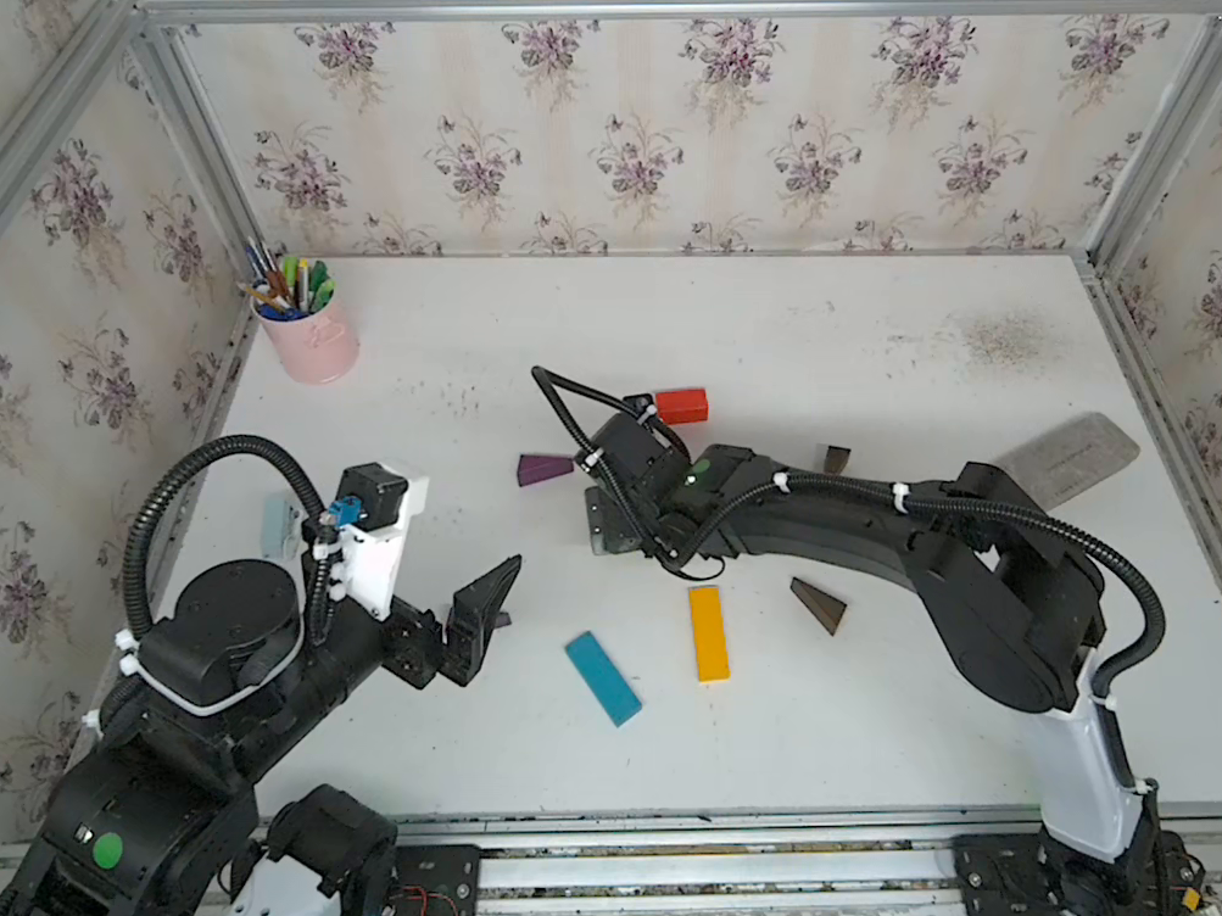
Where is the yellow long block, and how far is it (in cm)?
(709, 637), 88.8 cm
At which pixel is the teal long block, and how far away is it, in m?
(585, 649), 0.871 m
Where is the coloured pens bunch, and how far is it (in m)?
(282, 288), 1.041 m
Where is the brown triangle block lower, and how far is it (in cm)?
(829, 610), 88.2 cm
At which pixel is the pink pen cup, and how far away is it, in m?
(323, 348), 1.028 m
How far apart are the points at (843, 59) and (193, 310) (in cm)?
85.3
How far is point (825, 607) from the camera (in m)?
0.88
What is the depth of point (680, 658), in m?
0.87
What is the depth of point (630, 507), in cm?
72.3
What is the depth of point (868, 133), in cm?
114.1
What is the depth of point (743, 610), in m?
0.91
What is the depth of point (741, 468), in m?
0.68
